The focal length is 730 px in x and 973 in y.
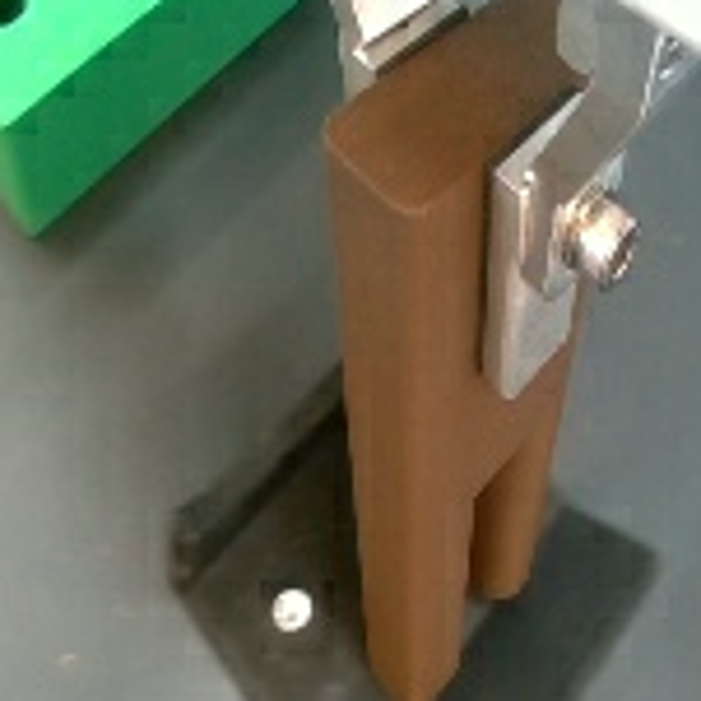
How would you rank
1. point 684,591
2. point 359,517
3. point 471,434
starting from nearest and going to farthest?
point 471,434
point 359,517
point 684,591

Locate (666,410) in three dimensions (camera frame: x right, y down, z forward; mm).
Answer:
(134, 19, 294)

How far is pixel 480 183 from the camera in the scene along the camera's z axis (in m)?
0.125

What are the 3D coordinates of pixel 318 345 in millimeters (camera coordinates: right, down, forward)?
(-11, -1, 265)

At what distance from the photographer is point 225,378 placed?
0.253 metres

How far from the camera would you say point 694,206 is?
0.327 m

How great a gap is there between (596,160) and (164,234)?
0.183 m

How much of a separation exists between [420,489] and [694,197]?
236 millimetres

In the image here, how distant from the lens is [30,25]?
21.6 centimetres

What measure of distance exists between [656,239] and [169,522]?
226mm

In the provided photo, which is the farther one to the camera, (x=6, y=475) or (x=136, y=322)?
(x=136, y=322)

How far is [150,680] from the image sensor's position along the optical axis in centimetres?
22.2

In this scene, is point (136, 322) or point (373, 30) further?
point (136, 322)

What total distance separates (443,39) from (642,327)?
0.647 feet

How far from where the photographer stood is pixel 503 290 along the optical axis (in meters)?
0.133

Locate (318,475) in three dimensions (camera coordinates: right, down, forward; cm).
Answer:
(-1.0, 3.2, 24.4)

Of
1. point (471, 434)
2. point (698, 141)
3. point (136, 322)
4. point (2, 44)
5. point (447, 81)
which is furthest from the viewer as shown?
point (698, 141)

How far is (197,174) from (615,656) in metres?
0.204

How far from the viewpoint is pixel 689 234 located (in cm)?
32.3

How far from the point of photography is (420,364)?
5.50 inches

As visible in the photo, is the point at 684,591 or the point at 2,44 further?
the point at 684,591

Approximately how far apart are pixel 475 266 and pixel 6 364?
6.56 inches

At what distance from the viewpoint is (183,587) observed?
0.224 metres
